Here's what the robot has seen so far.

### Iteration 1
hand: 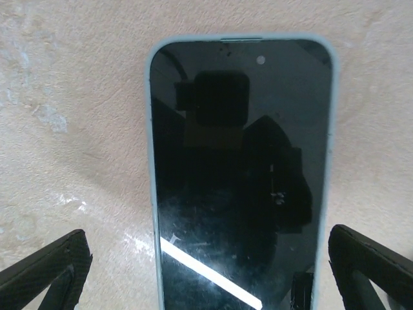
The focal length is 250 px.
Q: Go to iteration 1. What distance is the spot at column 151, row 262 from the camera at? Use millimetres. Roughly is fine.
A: roughly 124 millimetres

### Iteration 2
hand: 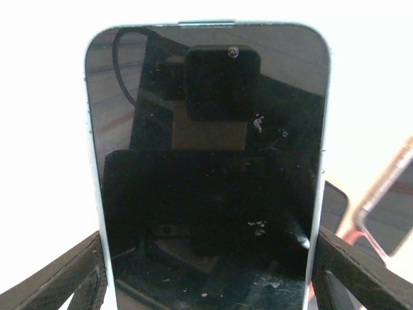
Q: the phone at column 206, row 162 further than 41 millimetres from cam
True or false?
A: true
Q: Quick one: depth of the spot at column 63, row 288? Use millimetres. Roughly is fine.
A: roughly 66 millimetres
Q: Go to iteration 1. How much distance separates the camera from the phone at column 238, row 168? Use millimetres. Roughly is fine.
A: roughly 107 millimetres
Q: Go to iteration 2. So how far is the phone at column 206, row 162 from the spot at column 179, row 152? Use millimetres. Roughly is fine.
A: roughly 9 millimetres
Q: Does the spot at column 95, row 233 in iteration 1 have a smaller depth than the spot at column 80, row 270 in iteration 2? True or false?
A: false
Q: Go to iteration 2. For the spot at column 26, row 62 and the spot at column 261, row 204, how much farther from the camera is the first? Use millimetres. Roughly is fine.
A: roughly 93 millimetres
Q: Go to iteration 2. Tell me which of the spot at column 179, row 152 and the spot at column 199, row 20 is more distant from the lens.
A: the spot at column 199, row 20
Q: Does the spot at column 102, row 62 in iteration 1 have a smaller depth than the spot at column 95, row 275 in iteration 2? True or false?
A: false
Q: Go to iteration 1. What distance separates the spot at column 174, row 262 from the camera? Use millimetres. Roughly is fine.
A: roughly 116 millimetres
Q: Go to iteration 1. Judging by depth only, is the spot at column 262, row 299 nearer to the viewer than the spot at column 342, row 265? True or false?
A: false
